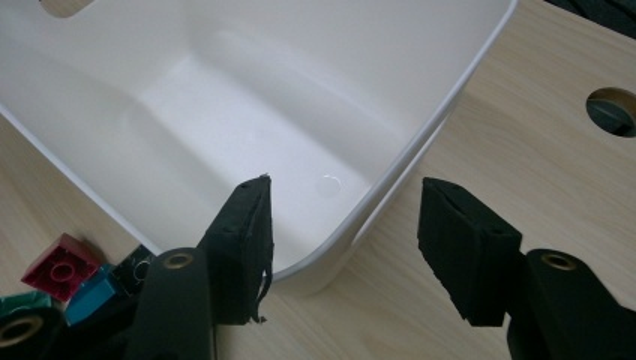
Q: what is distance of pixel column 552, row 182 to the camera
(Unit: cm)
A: 25.0
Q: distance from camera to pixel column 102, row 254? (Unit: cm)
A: 25.1
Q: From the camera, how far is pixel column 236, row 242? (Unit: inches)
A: 2.8
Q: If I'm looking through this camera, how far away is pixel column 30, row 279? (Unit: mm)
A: 219
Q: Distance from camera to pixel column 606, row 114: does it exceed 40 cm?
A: no
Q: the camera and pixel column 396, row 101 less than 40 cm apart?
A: yes
